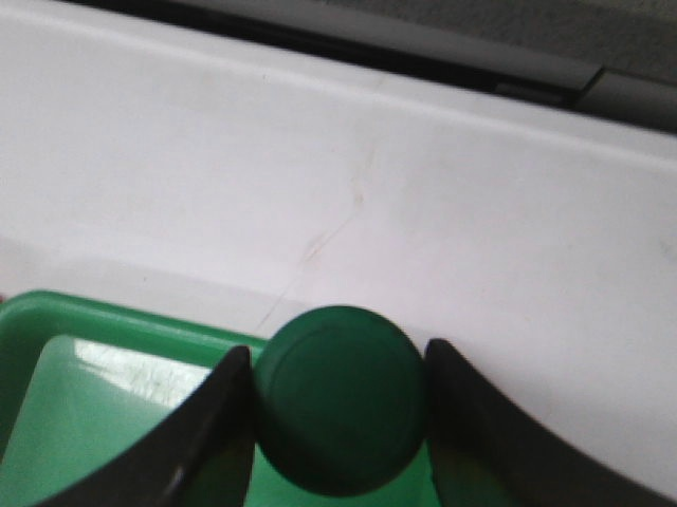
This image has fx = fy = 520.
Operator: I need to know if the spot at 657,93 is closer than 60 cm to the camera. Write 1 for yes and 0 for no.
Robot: 1
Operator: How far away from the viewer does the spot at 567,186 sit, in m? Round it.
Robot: ~0.30 m
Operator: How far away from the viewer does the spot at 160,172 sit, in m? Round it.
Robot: ~0.30 m
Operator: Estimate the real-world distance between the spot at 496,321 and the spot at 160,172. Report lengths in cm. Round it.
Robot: ~21 cm
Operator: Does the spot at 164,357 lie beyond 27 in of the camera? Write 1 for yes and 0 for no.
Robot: 0
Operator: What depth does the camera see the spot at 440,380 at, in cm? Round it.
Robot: ~10 cm
